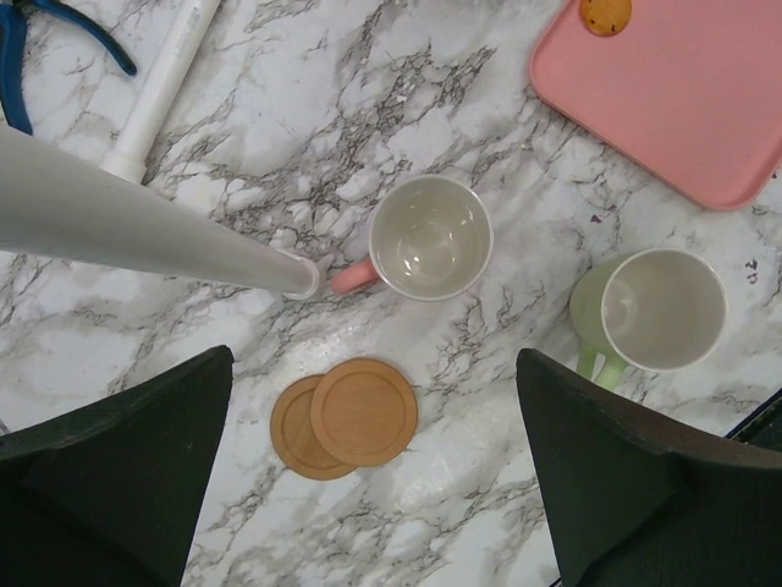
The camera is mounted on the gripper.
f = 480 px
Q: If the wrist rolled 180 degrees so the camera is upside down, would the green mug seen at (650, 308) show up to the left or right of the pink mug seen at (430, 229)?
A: left
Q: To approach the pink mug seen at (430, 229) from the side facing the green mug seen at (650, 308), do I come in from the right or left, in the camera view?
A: right
